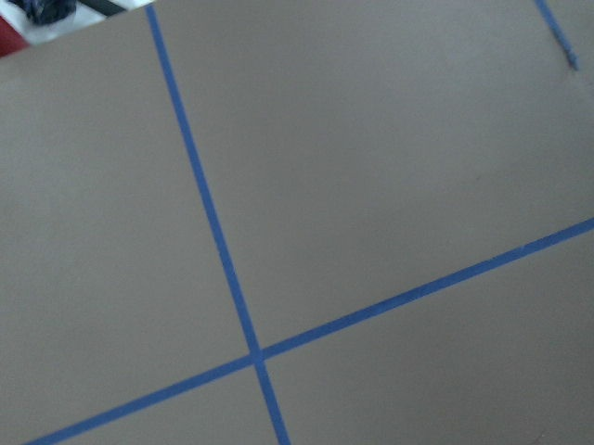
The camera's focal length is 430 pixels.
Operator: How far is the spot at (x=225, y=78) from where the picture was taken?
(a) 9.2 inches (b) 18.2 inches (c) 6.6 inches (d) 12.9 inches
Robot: b
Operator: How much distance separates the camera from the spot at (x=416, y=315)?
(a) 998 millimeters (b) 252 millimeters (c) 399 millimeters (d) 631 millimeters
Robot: c
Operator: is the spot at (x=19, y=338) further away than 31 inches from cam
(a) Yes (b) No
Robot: b
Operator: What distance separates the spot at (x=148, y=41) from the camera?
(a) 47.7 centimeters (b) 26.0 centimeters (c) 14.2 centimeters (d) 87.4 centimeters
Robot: a
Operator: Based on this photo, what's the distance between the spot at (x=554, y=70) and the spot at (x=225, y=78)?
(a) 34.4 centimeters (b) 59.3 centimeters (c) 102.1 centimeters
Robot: a
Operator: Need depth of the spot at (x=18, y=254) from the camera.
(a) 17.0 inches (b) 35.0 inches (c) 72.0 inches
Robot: a
